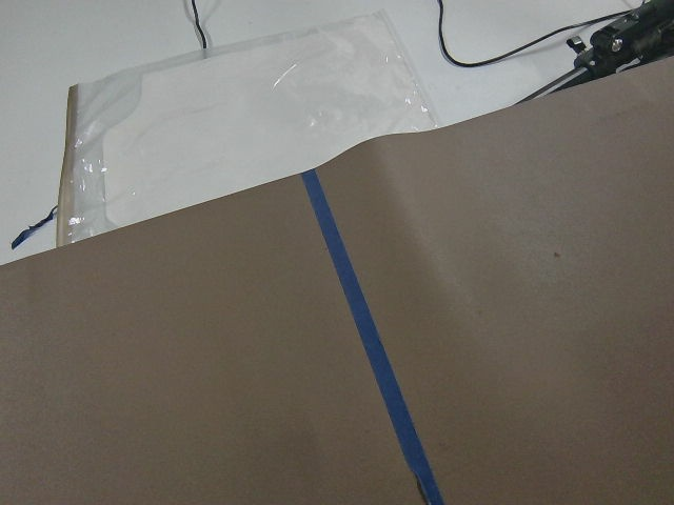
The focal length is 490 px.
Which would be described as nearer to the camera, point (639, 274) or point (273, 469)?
point (273, 469)

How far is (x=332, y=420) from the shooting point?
0.26m

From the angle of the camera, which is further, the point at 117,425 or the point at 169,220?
the point at 169,220

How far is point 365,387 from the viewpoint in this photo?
26.5 cm

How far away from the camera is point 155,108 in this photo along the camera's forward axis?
1.731ft

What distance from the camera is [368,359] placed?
0.27 m

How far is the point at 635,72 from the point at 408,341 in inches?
10.47

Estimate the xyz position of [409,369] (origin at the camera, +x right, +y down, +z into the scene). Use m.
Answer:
(0.039, 0.062, 0.267)

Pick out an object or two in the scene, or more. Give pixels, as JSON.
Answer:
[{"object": "clear plastic bag", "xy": [242, 116]}]

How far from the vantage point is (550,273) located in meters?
0.29

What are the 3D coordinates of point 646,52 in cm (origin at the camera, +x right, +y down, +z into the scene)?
(29.6, -19.5, 46.6)

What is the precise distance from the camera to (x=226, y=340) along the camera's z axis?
0.29 meters

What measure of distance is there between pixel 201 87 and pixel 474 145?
0.33 meters

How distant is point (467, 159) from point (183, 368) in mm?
224

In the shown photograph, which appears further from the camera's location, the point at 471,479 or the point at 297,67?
the point at 297,67

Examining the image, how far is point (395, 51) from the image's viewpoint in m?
0.54

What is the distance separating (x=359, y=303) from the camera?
0.945 feet

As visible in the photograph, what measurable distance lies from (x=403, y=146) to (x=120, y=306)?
0.21 m
